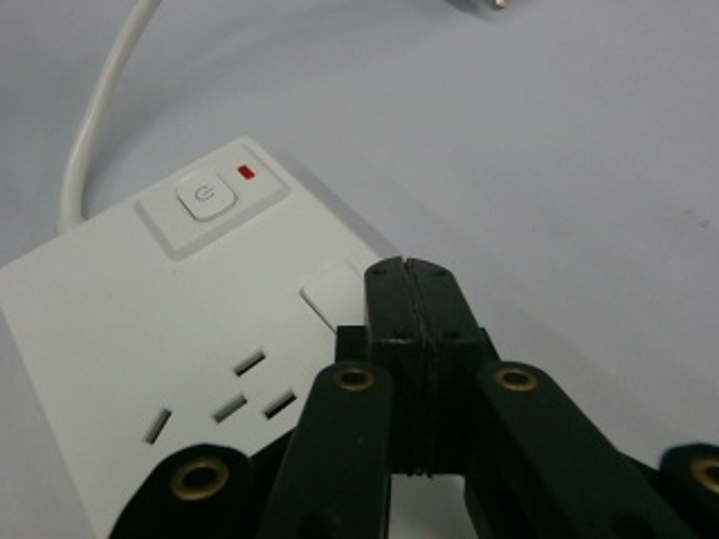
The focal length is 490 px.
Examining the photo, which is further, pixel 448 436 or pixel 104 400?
pixel 104 400

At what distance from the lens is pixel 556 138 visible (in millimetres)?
180

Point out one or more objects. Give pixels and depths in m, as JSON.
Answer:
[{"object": "power strip", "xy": [131, 337], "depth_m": 0.117}, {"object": "power switch", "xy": [205, 198], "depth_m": 0.137}]

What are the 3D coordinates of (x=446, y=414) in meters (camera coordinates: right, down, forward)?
(0.014, 0.023, 0.077)

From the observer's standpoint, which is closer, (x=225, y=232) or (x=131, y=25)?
(x=225, y=232)

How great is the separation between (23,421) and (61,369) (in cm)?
3.3

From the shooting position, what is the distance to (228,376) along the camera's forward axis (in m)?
0.109

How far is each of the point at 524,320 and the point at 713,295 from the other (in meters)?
0.055

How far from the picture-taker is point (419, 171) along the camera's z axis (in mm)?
175

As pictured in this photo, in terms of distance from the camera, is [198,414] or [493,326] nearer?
[198,414]

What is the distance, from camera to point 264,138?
0.191m

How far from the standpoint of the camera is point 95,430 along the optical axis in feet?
0.344

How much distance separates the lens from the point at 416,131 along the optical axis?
0.187 m

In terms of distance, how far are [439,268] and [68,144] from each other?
173 mm

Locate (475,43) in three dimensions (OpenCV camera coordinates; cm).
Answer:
(5.2, -10.1, 21.8)

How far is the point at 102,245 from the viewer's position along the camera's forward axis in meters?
0.134

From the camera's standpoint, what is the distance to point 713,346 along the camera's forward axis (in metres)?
0.131

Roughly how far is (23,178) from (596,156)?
215 mm
